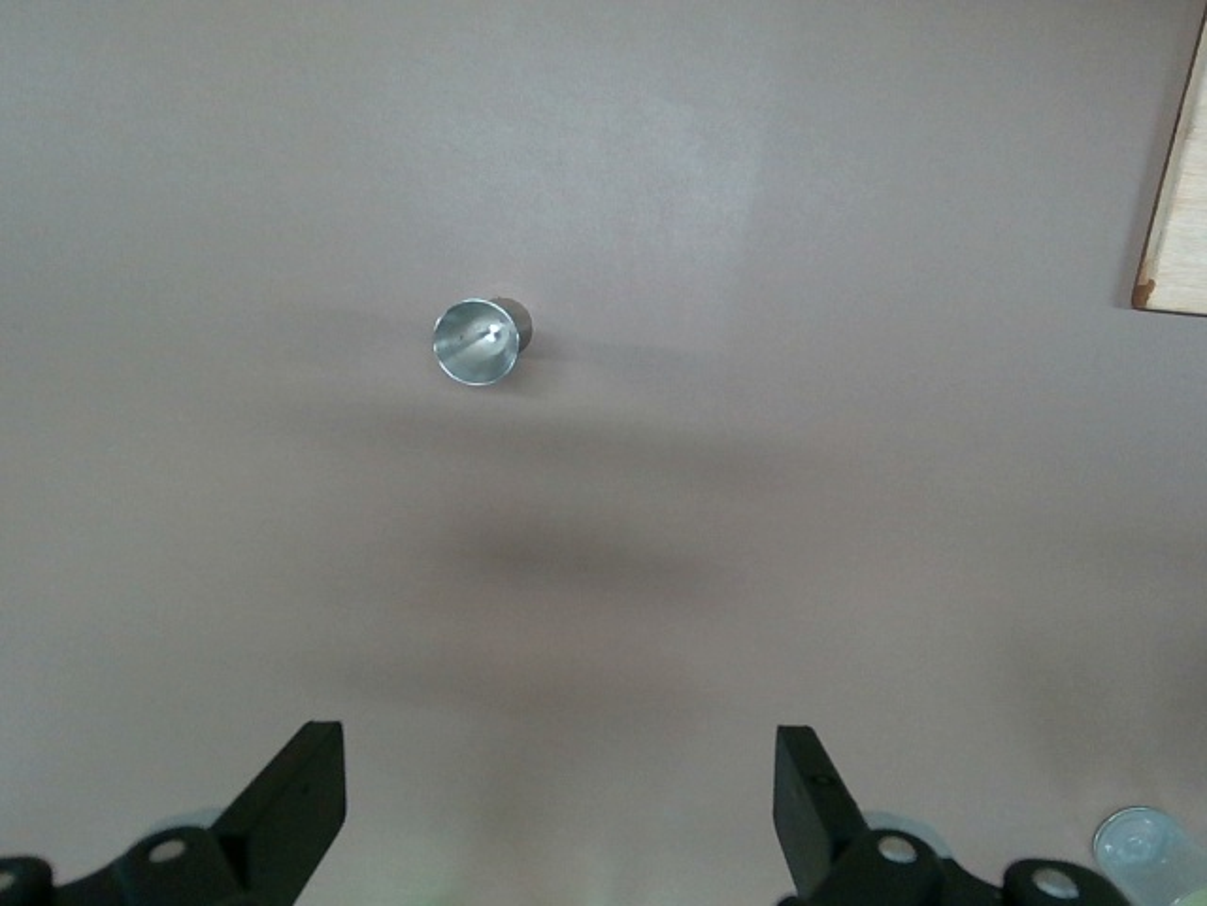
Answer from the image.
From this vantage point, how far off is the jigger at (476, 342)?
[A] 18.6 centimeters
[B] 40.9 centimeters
[B]

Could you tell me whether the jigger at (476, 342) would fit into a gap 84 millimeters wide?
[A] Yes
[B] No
[A]

